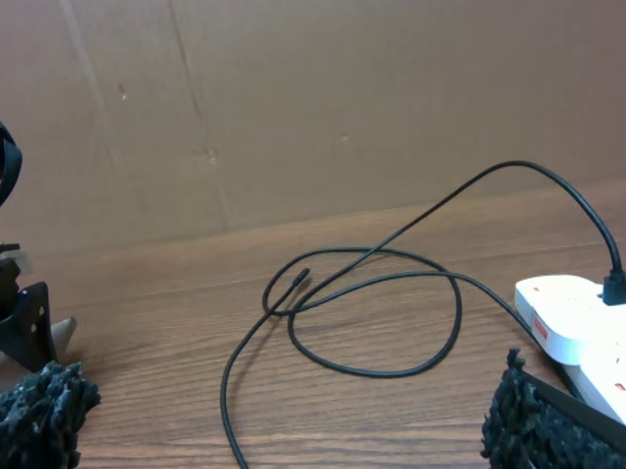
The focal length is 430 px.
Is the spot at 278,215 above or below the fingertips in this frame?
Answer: above
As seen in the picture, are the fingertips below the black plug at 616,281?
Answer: yes
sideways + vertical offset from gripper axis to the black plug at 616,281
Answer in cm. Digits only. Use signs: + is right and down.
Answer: +21.4, +7.4
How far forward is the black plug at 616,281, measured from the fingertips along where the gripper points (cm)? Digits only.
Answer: 17.1
